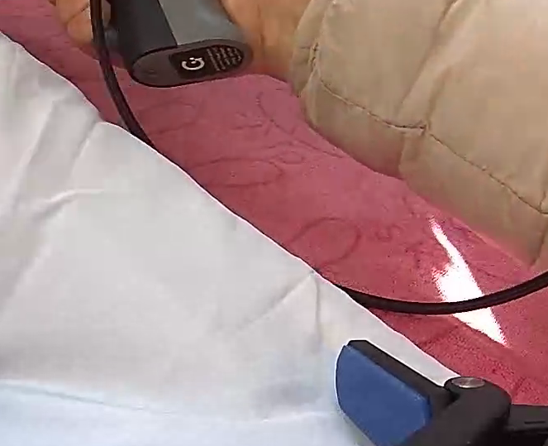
Q: the depth at the pink towel near (x=393, y=225)? In centimeters, please. Return JSON.
A: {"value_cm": 27.2}
Q: Please report the distance between the lens and the point at (x=378, y=11). In centimeters, please. Return JSON.
A: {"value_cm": 21.1}
Q: How far back from the lens is the point at (x=440, y=408)? In centimeters, please. Return JSON.
A: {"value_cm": 10.5}
Q: Looking at this photo, would you say the point at (x=192, y=183) is nearer to the camera than the point at (x=41, y=194)? Return JSON.
A: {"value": false}
Q: How far would I have to move to get from the pink towel near (x=393, y=225) to the point at (x=41, y=194) in a straight line? In centimeters, please. Return JSON.
A: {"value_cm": 16.5}
Q: please estimate depth for the point at (x=320, y=320)
In centimeters, please. Return JSON.
A: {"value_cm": 15.9}
